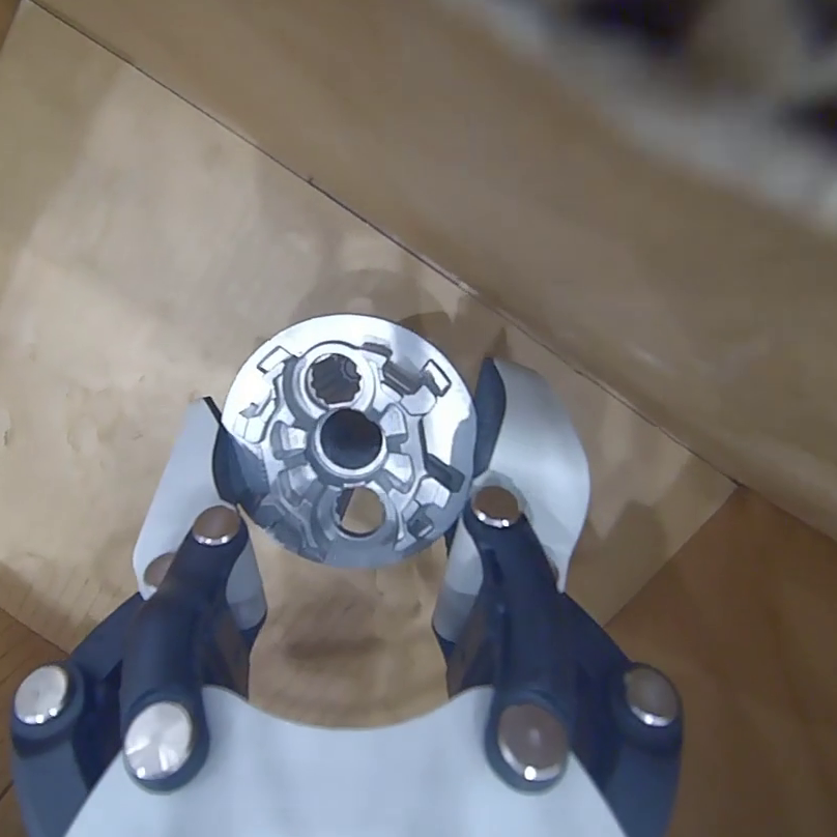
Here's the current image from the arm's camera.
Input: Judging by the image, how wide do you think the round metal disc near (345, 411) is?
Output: Maybe 5 cm.
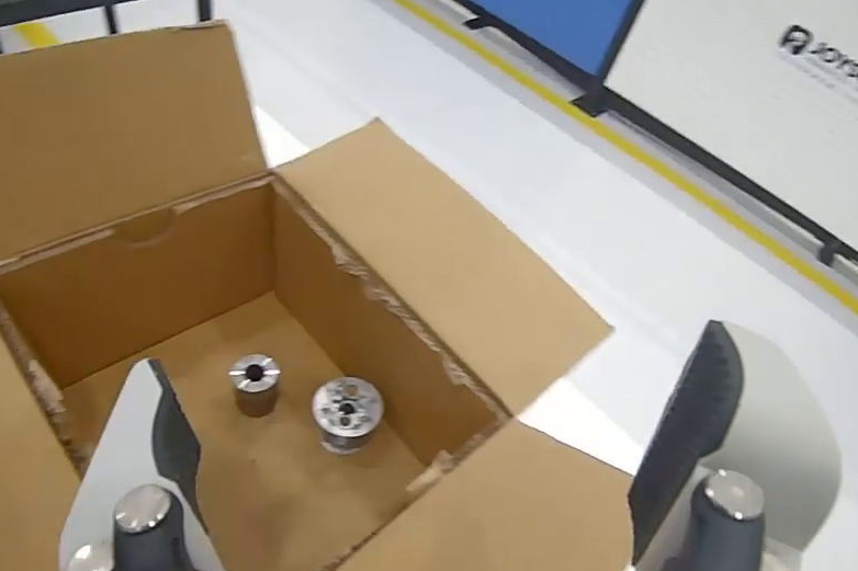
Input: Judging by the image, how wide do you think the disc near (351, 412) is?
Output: Maybe 6 cm.
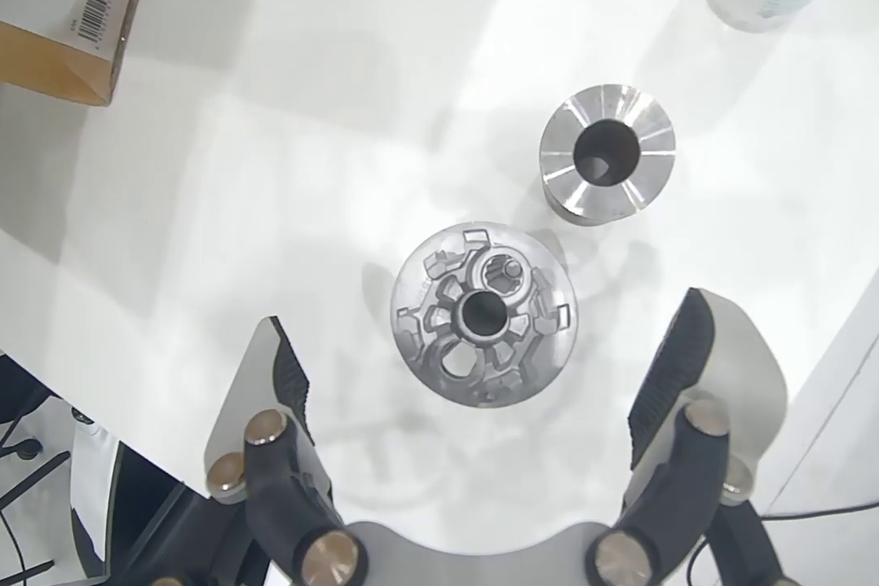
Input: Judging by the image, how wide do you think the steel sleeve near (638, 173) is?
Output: Maybe 4 cm.
